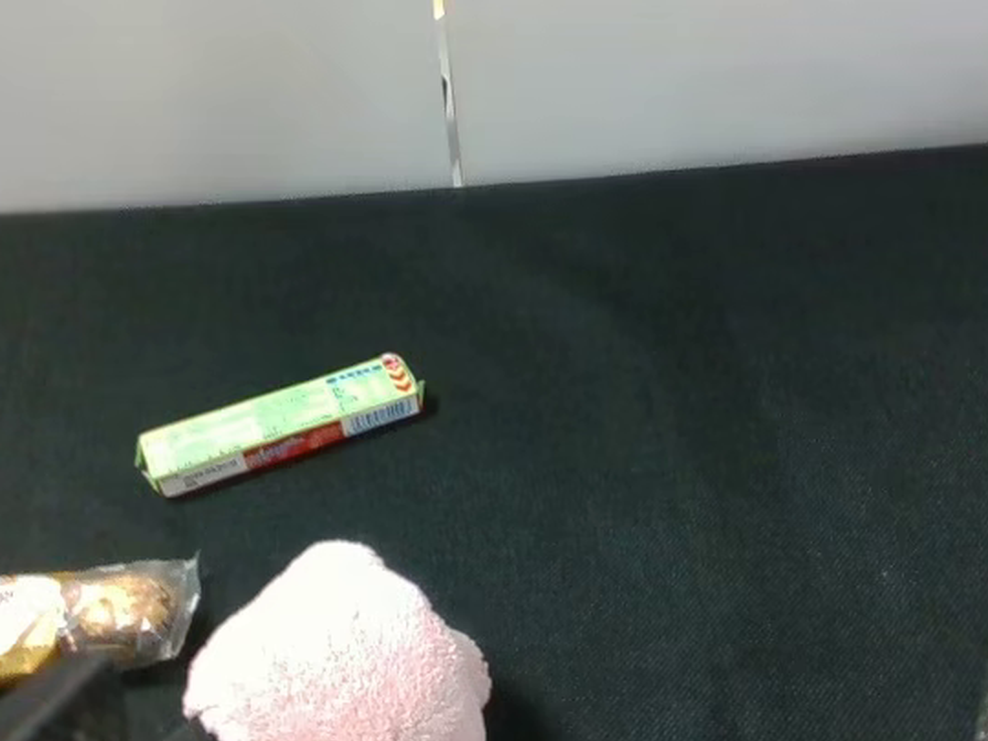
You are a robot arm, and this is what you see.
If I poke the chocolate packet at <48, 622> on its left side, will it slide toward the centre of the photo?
Yes

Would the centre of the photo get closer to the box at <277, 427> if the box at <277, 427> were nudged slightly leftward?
No

